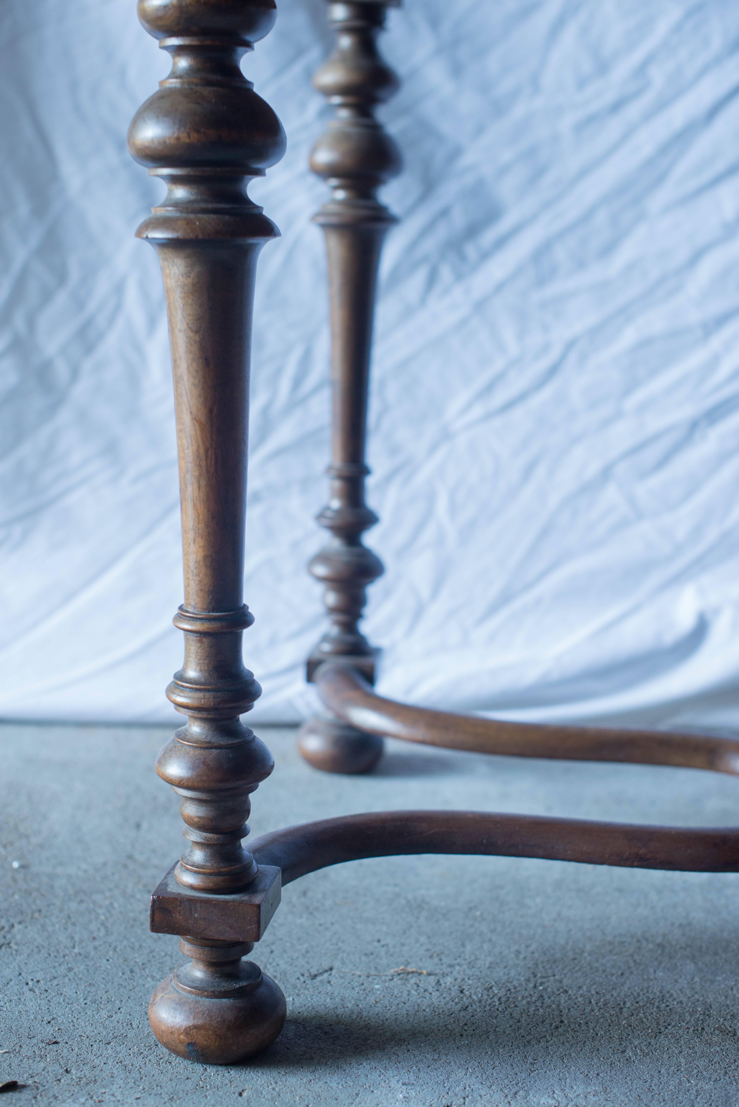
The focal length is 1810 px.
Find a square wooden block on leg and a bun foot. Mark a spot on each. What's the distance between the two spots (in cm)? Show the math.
Square wooden block on leg: pixel (217, 909), depth ≈ 111.8 cm
Bun foot: pixel (217, 1013), depth ≈ 112.5 cm
Gap across the image ≈ 6.6 cm
Depth gap = 112.5 - 111.8 = 0.7 cm
Total distance = sqrt(gap across the image^2 + depth gap^2) = sqrt(6.6^2 + 0.7^2) = 6.6 cm
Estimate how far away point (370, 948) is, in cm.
127.5
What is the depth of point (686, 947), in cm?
128.9
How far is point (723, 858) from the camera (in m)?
1.218
